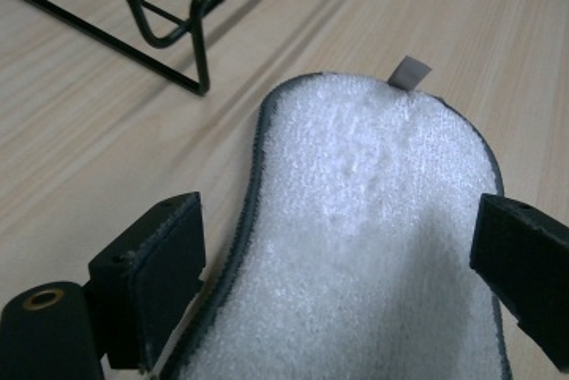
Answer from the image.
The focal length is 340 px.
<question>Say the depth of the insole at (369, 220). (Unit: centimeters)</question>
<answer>12.1</answer>
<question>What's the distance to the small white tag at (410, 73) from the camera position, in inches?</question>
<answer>6.0</answer>
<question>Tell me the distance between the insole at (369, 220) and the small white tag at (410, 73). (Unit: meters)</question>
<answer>0.075</answer>
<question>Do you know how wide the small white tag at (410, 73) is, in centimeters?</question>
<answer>1.4</answer>
